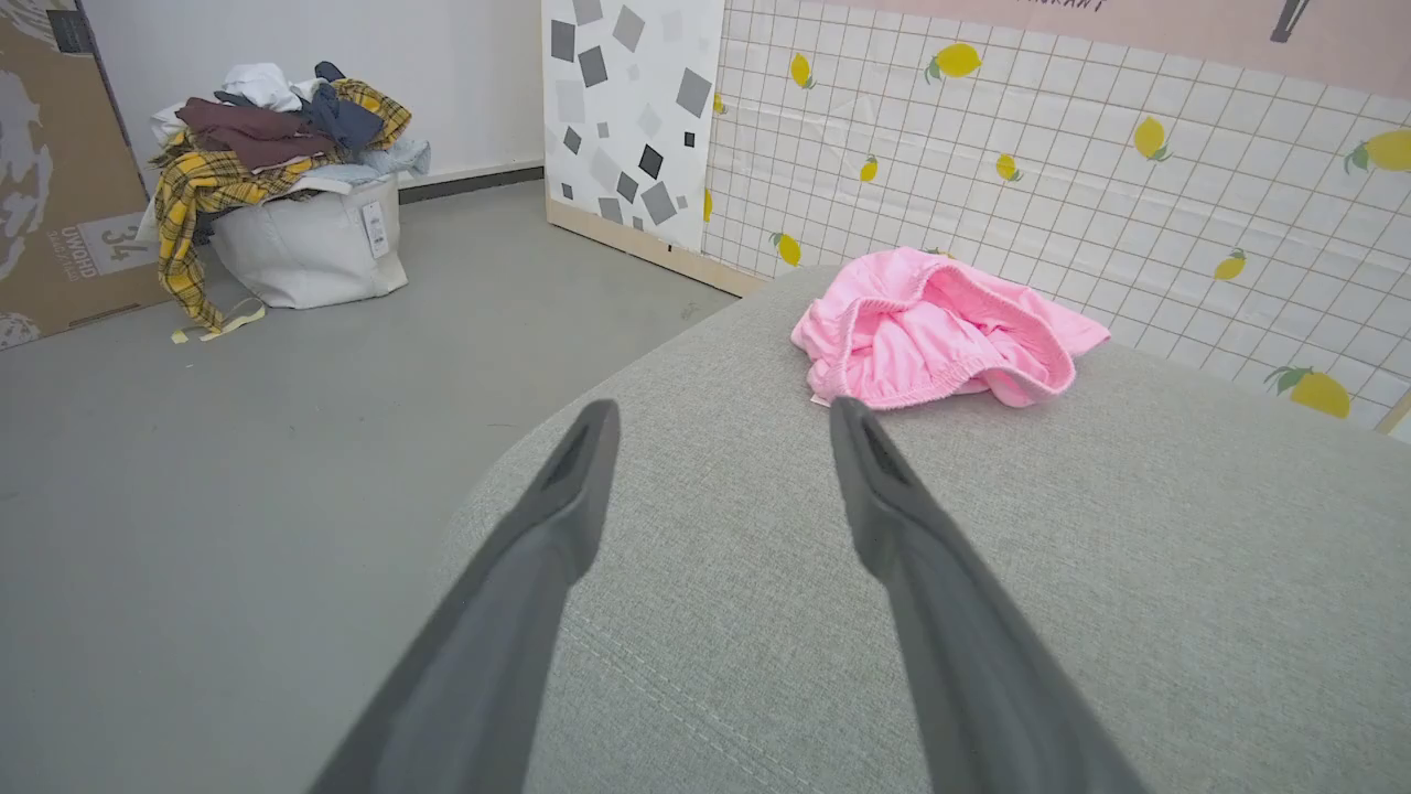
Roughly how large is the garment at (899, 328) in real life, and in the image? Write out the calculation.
Real size ≈ 23.2 cm
Endpoints: (791, 331), (1099, 324)
Size in the image = √((1099 - 791)² + (331 - 324)²) = 308 px
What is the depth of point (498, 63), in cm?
167.2
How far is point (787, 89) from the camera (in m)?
1.04
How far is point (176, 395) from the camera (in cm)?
89.2
